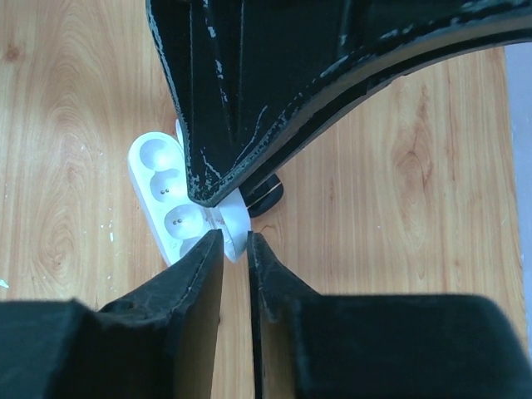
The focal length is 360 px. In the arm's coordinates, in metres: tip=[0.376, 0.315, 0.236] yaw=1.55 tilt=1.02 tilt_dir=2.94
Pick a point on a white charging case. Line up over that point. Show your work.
White charging case: at (162, 195)
Spot straight below the gripper: (184, 241)
Gap right in the image ≈ -0.029 m
Gap up in the image ≈ 0.018 m
Image right, in the arm's axes = (cos(yaw), sin(yaw)) = (cos(1.55), sin(1.55)) = (0.021, 1.000)
Image up, in the arm's axes = (-sin(yaw), cos(yaw)) = (-1.000, 0.021)
Move = gap right × image right + gap up × image up = -0.029 × (0.021, 1.000) + 0.018 × (-1.000, 0.021) = (-0.019, -0.029) m
New position = tip + move = (0.376, 0.315) + (-0.019, -0.029) = (0.357, 0.286) m
Distance to move = √((-0.019)² + (-0.029)²) = 0.035 m
Lined up before moving (within 0.02 m)? 0.035 ≥ 0.02, so no
